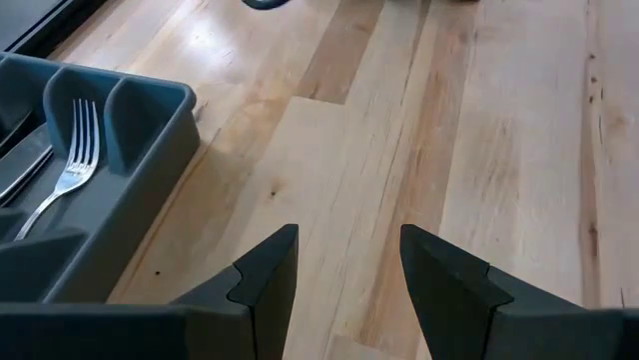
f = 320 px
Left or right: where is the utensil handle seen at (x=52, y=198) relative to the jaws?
Left, that's it.
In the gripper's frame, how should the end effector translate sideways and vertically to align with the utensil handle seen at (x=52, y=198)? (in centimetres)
Go 20.7 cm left and 3.5 cm down.
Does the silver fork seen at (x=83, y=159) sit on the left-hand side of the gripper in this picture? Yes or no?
yes
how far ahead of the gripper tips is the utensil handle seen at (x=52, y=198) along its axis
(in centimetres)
11.8 cm.
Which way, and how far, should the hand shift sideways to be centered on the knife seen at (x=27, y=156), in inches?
Just about 9.4 in left.
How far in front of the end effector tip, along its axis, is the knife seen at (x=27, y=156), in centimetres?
14.4 cm along the approach axis.
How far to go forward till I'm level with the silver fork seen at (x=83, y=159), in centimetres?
Roughly 14.1 cm ahead of the tips.
